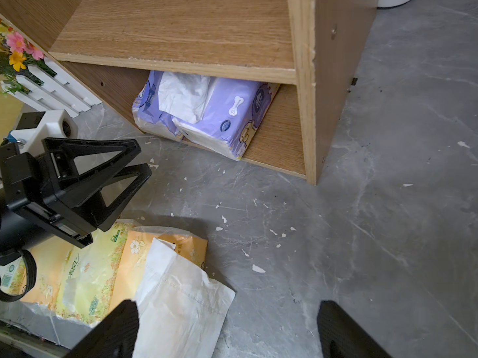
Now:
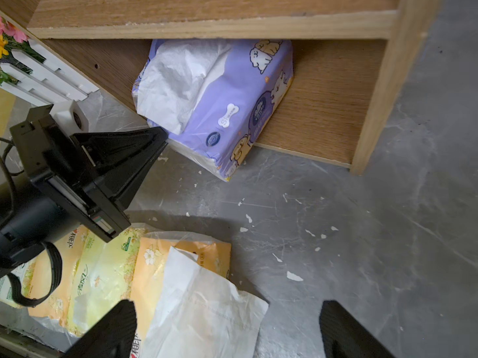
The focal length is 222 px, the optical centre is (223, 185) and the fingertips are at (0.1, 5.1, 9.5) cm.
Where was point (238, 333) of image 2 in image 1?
[207, 315]
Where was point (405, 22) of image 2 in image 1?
[301, 76]
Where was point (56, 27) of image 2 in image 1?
[74, 54]
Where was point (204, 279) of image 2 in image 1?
[179, 265]
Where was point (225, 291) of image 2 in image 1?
[197, 277]
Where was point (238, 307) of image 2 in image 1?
[208, 292]
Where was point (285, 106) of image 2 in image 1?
[258, 126]
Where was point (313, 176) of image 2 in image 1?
[278, 185]
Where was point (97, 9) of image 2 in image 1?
[108, 44]
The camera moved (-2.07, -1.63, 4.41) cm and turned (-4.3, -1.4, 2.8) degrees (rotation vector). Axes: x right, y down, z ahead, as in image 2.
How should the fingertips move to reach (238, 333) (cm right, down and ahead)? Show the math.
Match in image 1: (207, 315)
Lens distortion: small
Corrected for the turn = (207, 315) rotated by (4.3, 1.4, -2.8) degrees = (219, 294)
Parallax in y = 294 − 333 = -39 px
Pixels from centre = 294 − 185 = 109 px
Depth = (focal length × move down − pixels from centre × move ahead) / parallax = (222 × (-1.63) − 109 × 4.41) / (-39) = (-361.86 − 480.69) / (-39) = -842.55 / (-39) = 21.6 cm
Right of the camera ≈ 1.4 cm
Down from the camera ≈ 13.5 cm
From the fingertips = (right, down, depth) − fingertips = (1.4, 13.5, 21.6) − (0.1, 5.1, 9.5) = (1.3, 8.4, 12.1) cm
Between the fingers? no
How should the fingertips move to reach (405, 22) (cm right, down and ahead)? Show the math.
Match in image 1: (301, 76)
Lens distortion: small
Corrected for the turn = (301, 76) rotated by (4.3, 1.4, -2.8) degrees = (304, 49)
Parallax in x = 304 − 405 = -101 px
Pixels from centre = 304 − 223 = 81 px
Depth = (focal length × move right − pixels from centre × move ahead) / parallax = (222 × (-2.07) − 81 × 4.41) / (-101) = (-459.54 − 357.21) / (-101) = -816.75 / (-101) = 8.1 cm
Right of the camera ≈ 6.6 cm
Down from the camera ≈ -5.6 cm
From the fingertips = (right, down, depth) − fingertips = (6.6, -5.6, 8.1) − (0.1, 5.1, 9.5) = (6.5, -10.7, -1.4) cm
Between the fingers? no
